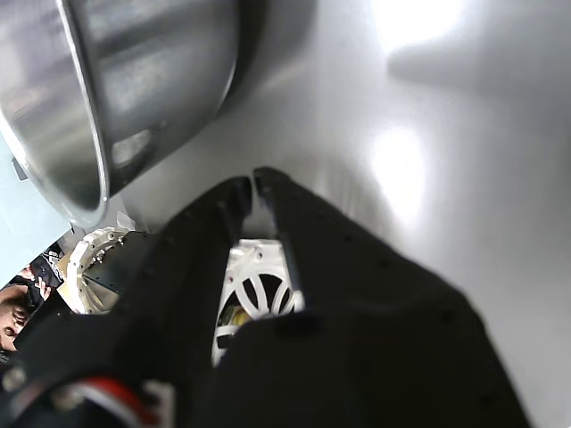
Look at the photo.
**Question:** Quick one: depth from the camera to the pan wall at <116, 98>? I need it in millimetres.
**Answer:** about 121 millimetres

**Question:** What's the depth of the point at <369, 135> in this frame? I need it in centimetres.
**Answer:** about 17.8 centimetres

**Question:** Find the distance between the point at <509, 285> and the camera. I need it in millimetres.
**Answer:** about 167 millimetres

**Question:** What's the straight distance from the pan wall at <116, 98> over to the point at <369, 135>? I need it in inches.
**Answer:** about 4.6 inches

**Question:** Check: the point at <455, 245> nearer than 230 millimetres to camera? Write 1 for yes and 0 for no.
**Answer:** 1

